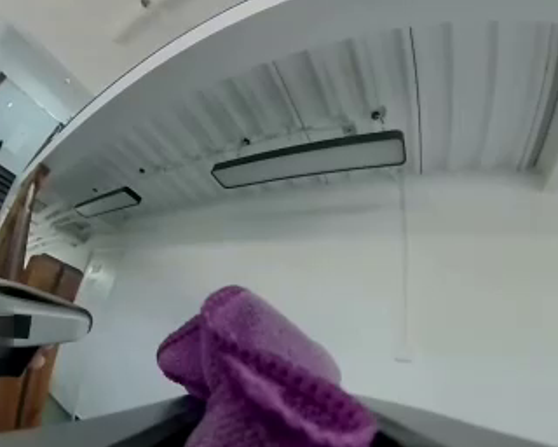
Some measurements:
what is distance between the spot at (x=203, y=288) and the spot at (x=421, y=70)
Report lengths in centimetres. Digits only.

209

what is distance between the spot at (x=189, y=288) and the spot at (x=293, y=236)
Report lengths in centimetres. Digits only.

101

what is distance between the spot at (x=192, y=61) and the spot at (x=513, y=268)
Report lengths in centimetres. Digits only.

198

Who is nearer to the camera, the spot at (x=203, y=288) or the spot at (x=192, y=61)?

spot at (x=192, y=61)

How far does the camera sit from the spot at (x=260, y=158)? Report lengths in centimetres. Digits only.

153

